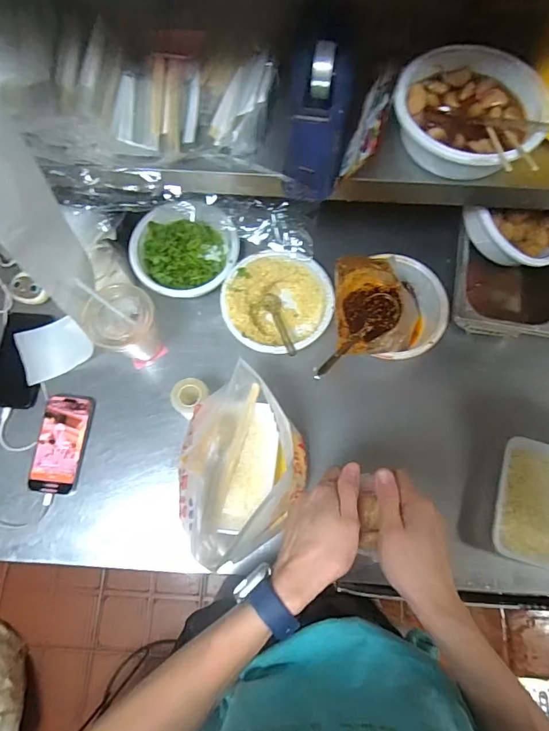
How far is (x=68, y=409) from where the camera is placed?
676 mm

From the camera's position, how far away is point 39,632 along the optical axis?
1272 mm

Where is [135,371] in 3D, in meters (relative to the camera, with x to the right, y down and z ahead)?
(-0.224, 0.010, 0.718)

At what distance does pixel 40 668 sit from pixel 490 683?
135.1cm

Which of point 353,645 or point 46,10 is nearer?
point 353,645

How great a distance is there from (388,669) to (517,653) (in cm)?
123.2

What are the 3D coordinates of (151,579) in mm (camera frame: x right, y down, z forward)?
(-365, 637, 1325)

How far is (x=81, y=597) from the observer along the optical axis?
1307 mm

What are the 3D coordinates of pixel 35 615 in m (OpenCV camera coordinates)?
(-0.693, 0.728, 1.291)

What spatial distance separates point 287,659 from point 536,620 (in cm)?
130.6

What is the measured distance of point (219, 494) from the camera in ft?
1.806

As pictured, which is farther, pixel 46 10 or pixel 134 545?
pixel 134 545

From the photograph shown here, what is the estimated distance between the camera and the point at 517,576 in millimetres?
611

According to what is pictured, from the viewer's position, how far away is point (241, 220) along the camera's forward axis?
0.542 meters

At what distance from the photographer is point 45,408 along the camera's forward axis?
2.254ft

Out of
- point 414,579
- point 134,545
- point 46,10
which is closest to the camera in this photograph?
point 414,579

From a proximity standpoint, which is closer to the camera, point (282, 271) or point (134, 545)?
point (134, 545)

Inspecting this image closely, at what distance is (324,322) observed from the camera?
0.672 metres

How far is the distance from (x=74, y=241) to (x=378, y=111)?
0.399m

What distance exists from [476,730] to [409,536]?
0.142m

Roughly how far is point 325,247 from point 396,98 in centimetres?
38.5

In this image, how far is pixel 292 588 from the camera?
0.375m

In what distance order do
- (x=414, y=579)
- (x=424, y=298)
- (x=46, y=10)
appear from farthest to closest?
(x=424, y=298)
(x=46, y=10)
(x=414, y=579)
